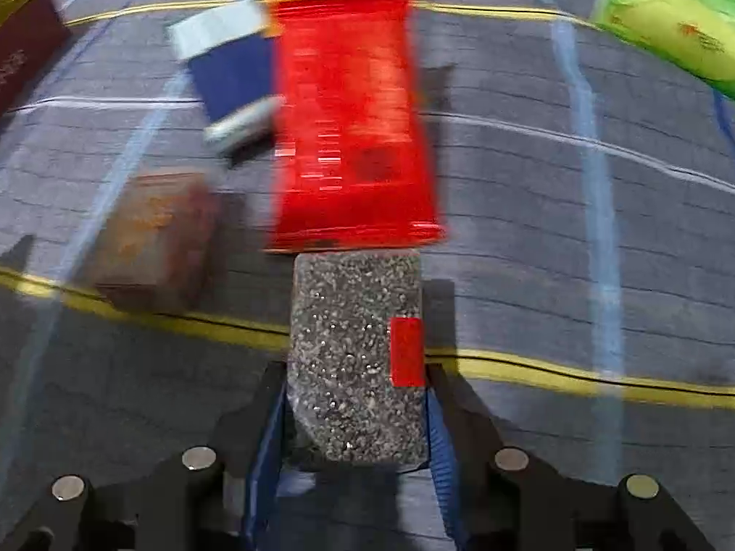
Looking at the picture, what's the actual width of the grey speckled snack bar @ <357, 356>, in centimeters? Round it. 3
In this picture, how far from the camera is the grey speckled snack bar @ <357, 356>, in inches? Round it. 4
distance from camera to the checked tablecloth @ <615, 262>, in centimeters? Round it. 15
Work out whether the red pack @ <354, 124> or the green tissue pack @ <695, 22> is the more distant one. green tissue pack
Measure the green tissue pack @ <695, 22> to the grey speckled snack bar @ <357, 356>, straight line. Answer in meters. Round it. 0.27
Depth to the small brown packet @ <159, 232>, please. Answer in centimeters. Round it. 14
